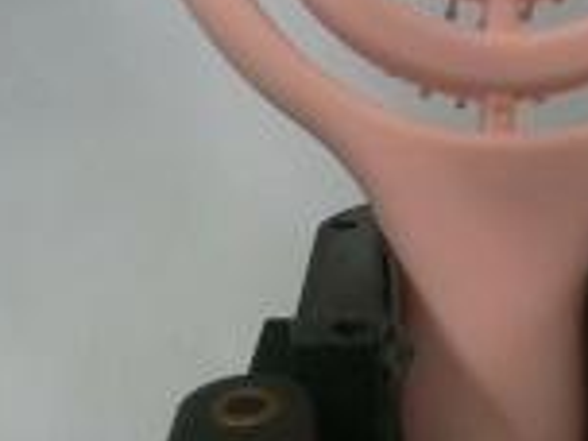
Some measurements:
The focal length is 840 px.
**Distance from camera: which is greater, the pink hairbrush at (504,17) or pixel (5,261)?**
pixel (5,261)

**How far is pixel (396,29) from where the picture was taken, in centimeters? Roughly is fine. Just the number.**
8

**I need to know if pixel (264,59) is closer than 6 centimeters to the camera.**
No

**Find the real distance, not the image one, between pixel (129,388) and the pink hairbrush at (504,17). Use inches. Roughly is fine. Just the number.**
6

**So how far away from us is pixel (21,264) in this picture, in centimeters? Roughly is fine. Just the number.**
22

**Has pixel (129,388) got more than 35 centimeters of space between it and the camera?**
No

